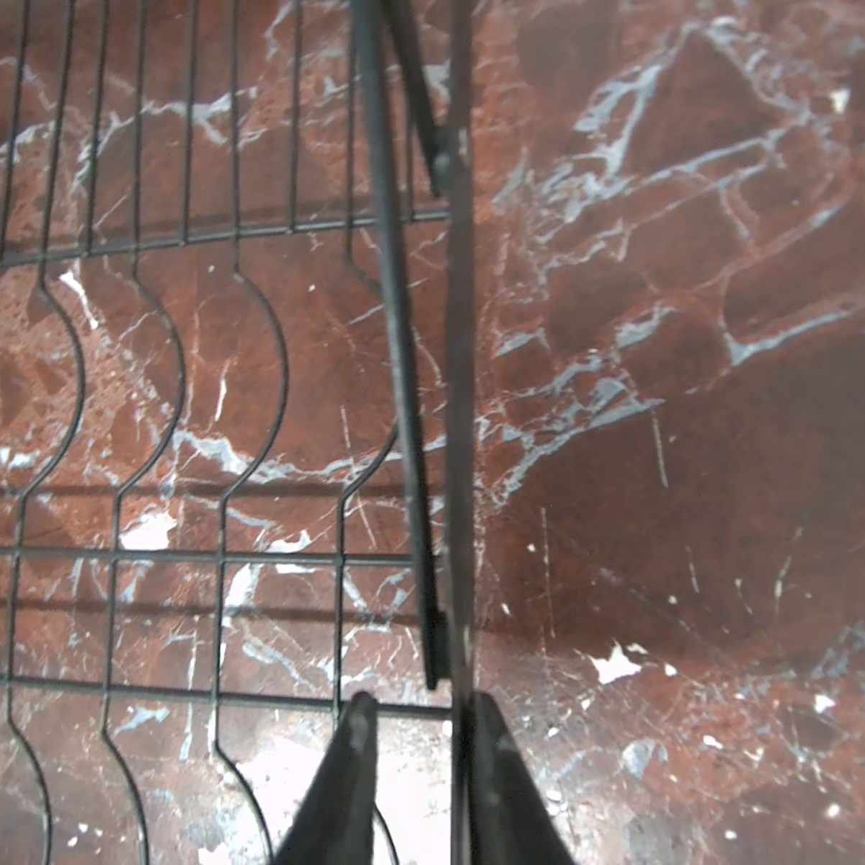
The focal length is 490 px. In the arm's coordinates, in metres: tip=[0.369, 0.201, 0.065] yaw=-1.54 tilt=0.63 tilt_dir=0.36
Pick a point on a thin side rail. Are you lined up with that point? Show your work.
Thin side rail: pixel (458, 373)
Where the gripper would land if lowered vertically: (460, 640)
Offset right in the picture ~ 0.000 m
Offset up in the picture ~ 0.077 m
Picture right, in the arm's axes = (cos(yaw), sin(yaw)) = (cos(-1.54), sin(-1.54)) = (0.031, -1.000)
Picture up, in the arm's axes = (-sin(yaw), cos(yaw)) = (1.000, 0.031)
Move = offset right * picture right + offset up * picture up = 0.000 * (0.031, -1.000) + 0.077 * (1.000, 0.031) = (0.077, 0.002) m
Target = tip + move = (0.369, 0.201) + (0.077, 0.002) = (0.446, 0.203) m
Distance to move = sqrt(0.077**2 + 0.002**2) = 0.077 m
Lined up (within 0.02 m)? 0.077 >= 0.02, so no
